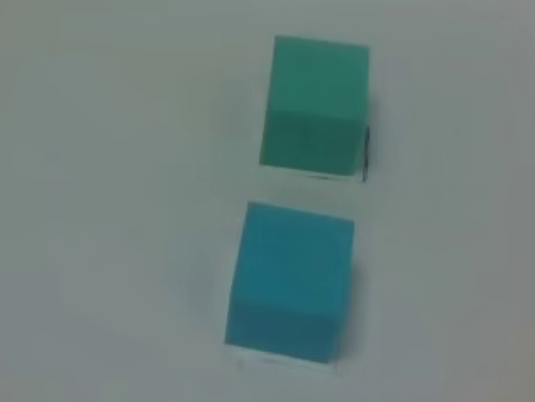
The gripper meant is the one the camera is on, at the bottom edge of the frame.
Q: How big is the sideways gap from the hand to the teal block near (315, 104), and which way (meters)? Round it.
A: 0.06 m to the right
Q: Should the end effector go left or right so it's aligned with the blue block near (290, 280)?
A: right
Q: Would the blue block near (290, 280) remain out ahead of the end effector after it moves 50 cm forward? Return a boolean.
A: false
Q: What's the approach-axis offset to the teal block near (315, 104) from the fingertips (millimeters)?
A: 281 mm
